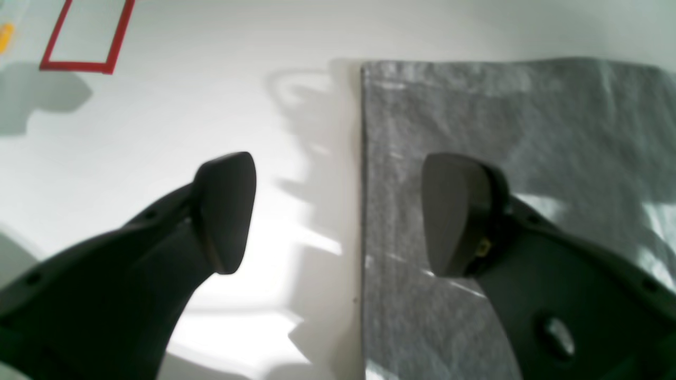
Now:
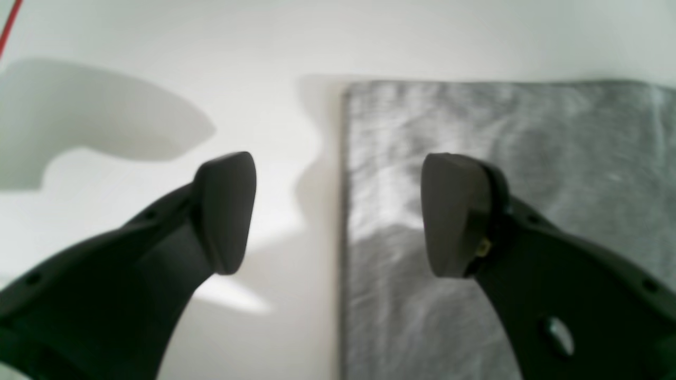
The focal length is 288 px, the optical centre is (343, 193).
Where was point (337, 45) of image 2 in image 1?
[362, 39]
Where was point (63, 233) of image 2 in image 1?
[174, 156]
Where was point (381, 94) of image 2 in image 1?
[387, 74]
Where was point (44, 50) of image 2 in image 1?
[171, 44]
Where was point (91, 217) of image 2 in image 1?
[193, 146]
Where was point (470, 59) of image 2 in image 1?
[456, 48]
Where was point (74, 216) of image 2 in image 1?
[182, 146]
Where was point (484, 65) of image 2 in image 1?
[467, 51]
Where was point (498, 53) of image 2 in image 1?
[478, 43]
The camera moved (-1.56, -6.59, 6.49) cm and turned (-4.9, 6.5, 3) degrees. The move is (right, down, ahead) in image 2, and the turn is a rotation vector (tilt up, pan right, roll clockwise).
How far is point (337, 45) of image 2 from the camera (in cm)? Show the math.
In image 1: (362, 39)
Lens distortion: small
Without the rotation = (362, 39) rotated by (4.9, -6.5, -3) degrees = (320, 6)
Shift in y = 6 - 45 = -39 px
Pixels from centre = 6 - 193 = -187 px
Depth = (focal length · move down - pixels from centre · move ahead) / shift = (288 · (-6.59) - (-187) · 6.49) / (-39) = (-1897.92 - (-1213.63)) / (-39) = -684.29 / (-39) = 17.5 cm
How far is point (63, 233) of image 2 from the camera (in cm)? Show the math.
In image 1: (174, 156)
Lens distortion: small
Without the rotation = (174, 156) rotated by (4.9, -6.5, -3) degrees = (121, 137)
Shift in y = 137 - 233 = -96 px
Pixels from centre = 137 - 193 = -56 px
Depth = (focal length · move down - pixels from centre · move ahead) / shift = (288 · (-6.59) - (-56) · 6.49) / (-96) = (-1897.92 - (-363.44)) / (-96) = -1534.48 / (-96) = 16.0 cm
